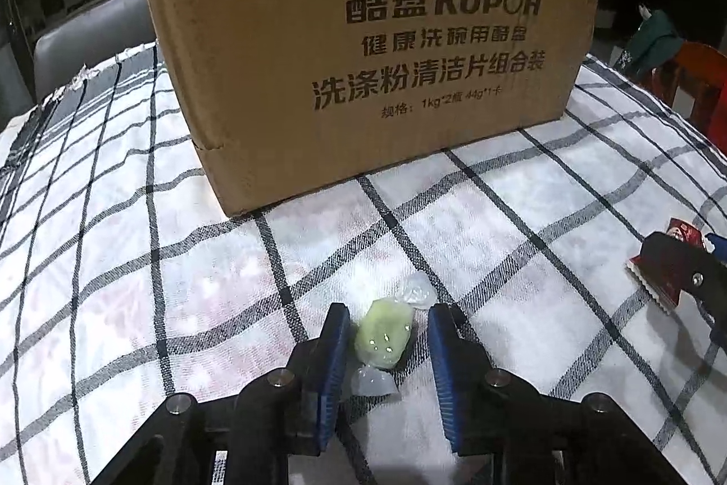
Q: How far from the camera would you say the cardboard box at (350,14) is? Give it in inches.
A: 4.3 in
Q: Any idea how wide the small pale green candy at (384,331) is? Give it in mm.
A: 19 mm
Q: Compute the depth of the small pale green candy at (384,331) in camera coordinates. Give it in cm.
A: 11.9 cm
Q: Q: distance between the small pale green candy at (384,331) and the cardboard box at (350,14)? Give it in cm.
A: 11.6 cm
